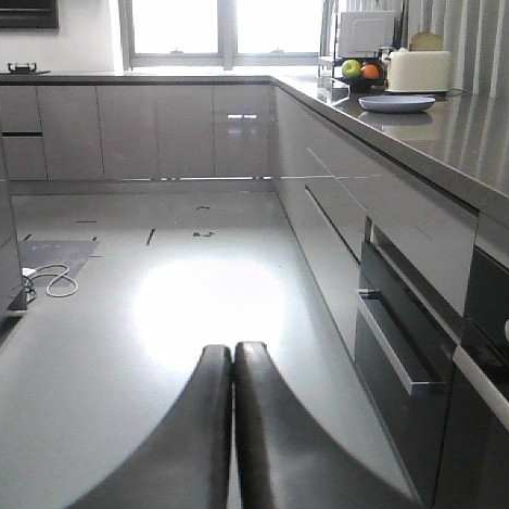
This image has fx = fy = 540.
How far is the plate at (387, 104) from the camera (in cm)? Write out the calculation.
Actual span ~ 21.1 cm
Edges: (359, 104), (432, 104)
Span in pixels = 432 - 359 = 73 px
Depth = focal length * actual span / span in pixels = 540 * 21.1 / 73 = 156.1 cm
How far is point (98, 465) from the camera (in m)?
1.361
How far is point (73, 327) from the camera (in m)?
2.056
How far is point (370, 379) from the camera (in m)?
1.475
